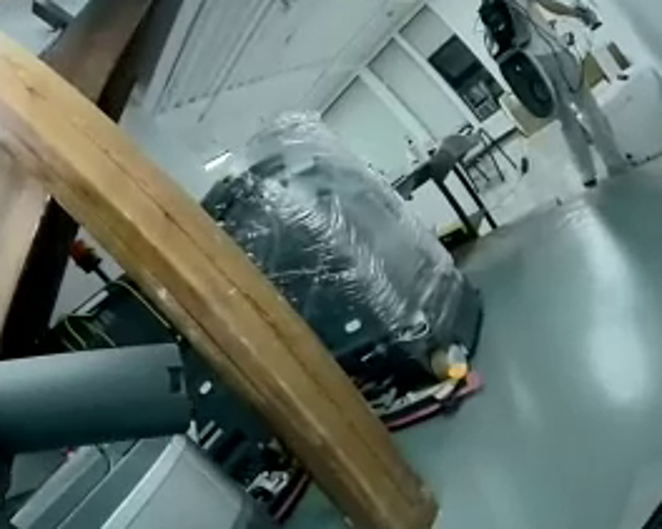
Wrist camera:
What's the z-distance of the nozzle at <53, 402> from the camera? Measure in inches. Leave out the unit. 5.1
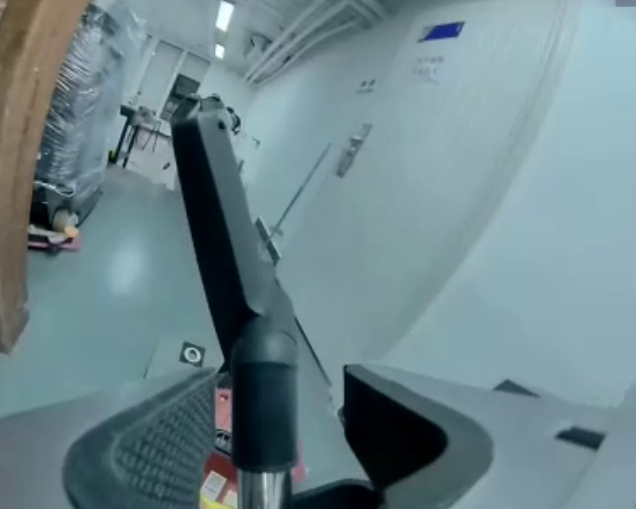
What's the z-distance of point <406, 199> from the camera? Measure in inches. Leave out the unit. 41.7
